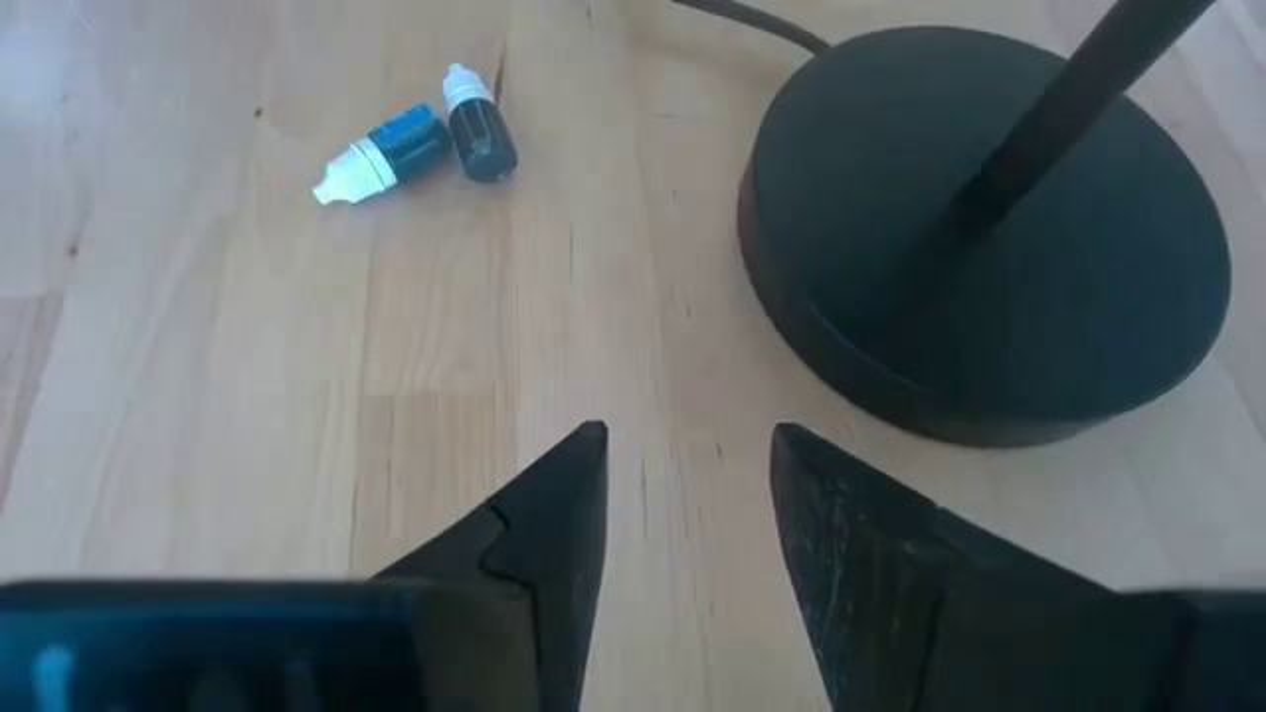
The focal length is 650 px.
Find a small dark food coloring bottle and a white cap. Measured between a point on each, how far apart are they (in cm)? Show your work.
Small dark food coloring bottle: at (477, 125), depth ≈ 21.6 cm
White cap: at (359, 178), depth ≈ 21.1 cm
Gap across the image ≈ 4.2 cm
Depth gap = 21.6 − 21.1 = 0.5 cm
Straight-line distance = √(gap across the image² + depth gap²) = √(4.2² + 0.5²) = 4.2 cm
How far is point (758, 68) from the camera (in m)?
0.26
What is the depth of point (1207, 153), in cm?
25.1
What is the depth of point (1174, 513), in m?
0.19
